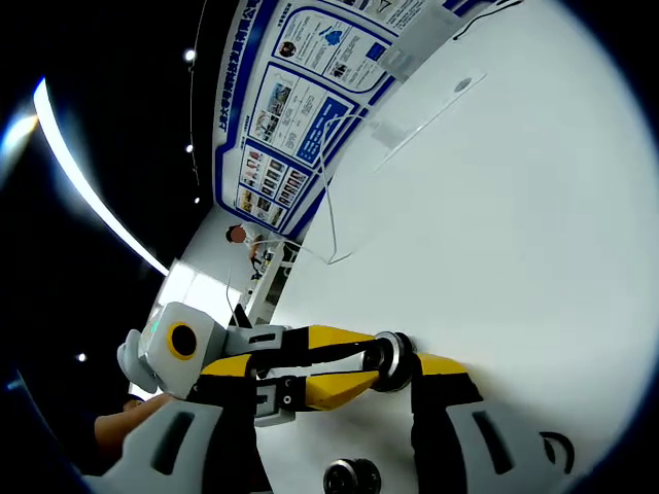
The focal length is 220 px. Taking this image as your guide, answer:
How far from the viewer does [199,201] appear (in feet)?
11.303

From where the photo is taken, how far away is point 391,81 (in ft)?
4.683

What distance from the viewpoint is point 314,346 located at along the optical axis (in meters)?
0.141

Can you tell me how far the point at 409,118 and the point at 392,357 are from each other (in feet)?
1.496

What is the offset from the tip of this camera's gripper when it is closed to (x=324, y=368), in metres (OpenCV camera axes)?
(-0.014, 0.066, 0.096)

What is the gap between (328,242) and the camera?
1.563 feet

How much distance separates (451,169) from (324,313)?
0.803ft

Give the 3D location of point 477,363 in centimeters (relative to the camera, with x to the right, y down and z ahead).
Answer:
(7.4, 5.6, 8.4)

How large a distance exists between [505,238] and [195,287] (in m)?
4.337

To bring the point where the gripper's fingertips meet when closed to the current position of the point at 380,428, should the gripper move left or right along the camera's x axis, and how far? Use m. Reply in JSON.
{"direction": "right", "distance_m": 0.028}

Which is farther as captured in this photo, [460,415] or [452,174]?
[452,174]

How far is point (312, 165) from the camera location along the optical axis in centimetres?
259.9

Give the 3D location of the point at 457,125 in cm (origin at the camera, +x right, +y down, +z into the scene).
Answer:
(15.1, -16.0, 19.9)

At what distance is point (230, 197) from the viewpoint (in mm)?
3645

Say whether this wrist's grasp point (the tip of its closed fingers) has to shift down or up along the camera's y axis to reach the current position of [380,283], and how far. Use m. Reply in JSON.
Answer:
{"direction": "up", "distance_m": 0.034}

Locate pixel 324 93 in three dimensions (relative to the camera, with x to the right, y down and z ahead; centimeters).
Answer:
(-8.6, -158.5, 169.4)

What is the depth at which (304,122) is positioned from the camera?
2062 mm

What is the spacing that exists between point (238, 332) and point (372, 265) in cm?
16.1

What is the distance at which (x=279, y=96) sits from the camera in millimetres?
1799

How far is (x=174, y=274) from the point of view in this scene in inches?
132.29

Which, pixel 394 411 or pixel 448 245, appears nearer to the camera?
pixel 394 411

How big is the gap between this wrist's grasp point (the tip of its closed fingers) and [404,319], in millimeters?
60

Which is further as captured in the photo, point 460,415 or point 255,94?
point 255,94

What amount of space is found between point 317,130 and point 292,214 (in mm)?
1729

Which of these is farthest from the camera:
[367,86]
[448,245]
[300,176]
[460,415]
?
[300,176]

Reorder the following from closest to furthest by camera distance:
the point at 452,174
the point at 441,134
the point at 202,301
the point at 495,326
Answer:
1. the point at 495,326
2. the point at 452,174
3. the point at 441,134
4. the point at 202,301

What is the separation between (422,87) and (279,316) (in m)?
0.730
